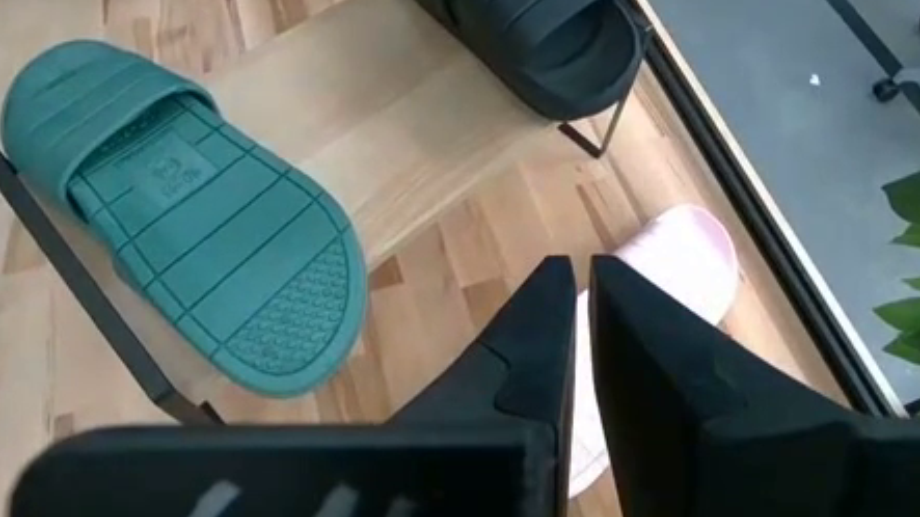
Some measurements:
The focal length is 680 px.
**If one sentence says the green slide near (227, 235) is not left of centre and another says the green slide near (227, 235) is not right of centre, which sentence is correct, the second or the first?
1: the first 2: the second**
2

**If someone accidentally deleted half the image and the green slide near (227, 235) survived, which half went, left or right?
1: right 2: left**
1

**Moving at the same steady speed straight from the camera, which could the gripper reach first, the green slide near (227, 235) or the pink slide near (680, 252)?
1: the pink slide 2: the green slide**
2

